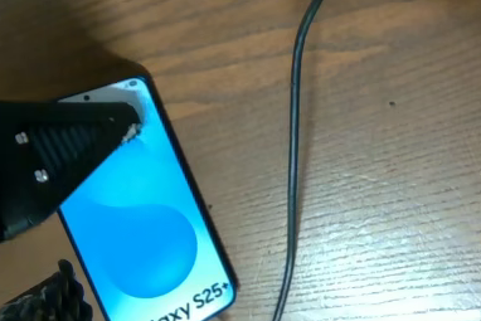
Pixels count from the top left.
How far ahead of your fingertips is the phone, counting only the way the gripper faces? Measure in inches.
5.7 in
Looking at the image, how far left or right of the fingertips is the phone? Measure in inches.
3.5 in to the left
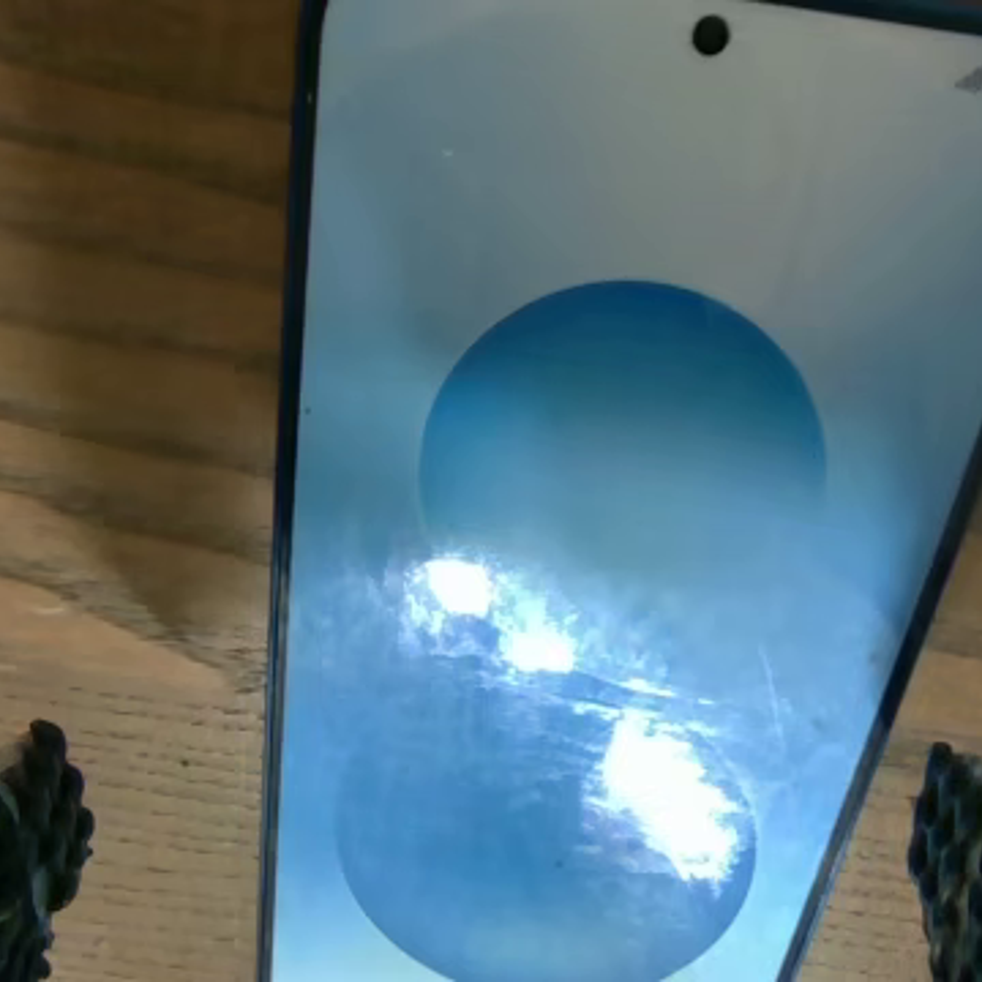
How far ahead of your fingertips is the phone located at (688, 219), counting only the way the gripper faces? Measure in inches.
0.8 in
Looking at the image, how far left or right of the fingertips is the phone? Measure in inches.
0.8 in to the right
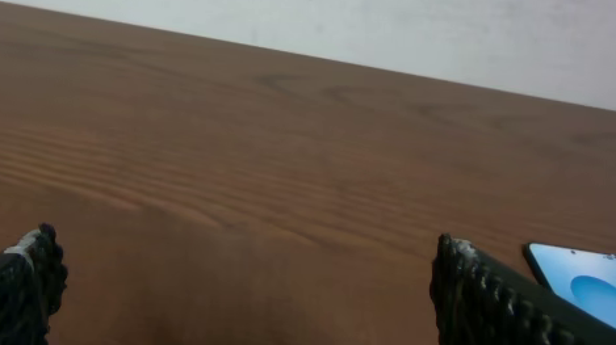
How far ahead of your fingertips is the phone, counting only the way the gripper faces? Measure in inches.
6.2 in
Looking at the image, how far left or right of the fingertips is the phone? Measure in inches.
9.9 in to the right
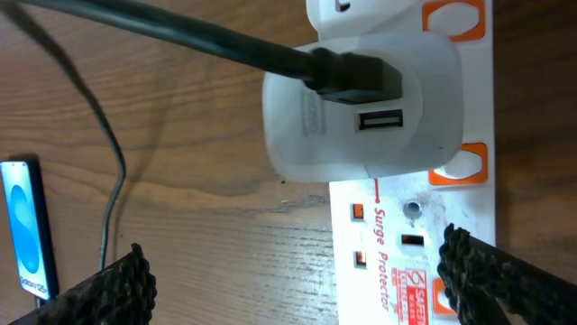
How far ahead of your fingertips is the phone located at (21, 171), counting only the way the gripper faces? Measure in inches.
8.1 in
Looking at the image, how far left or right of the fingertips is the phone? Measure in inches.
11.2 in to the left
